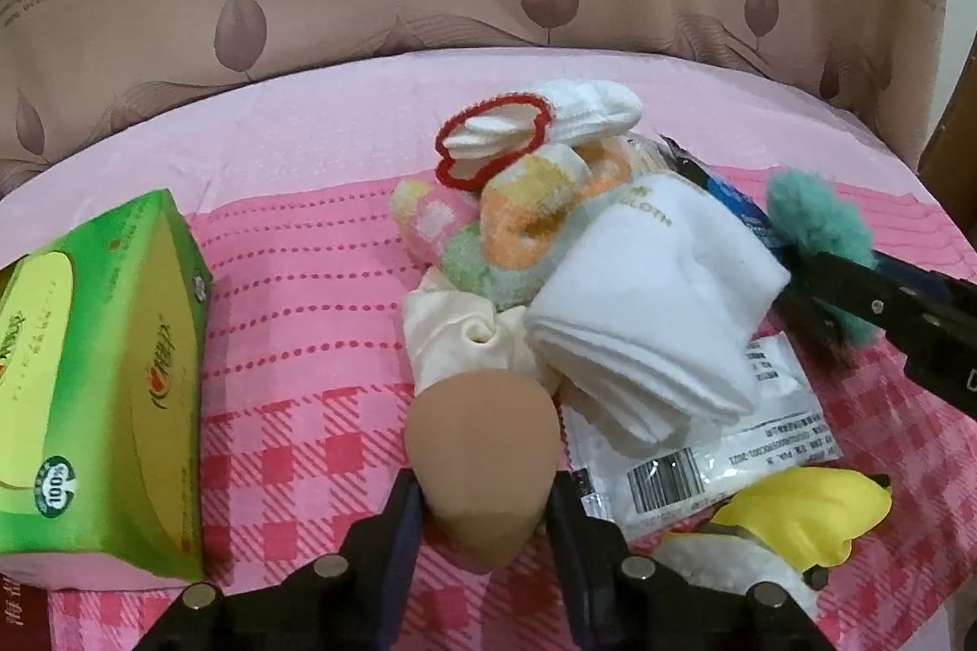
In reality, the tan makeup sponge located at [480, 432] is 1.4in wide.
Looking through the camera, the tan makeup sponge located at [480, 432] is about 4.2in away.
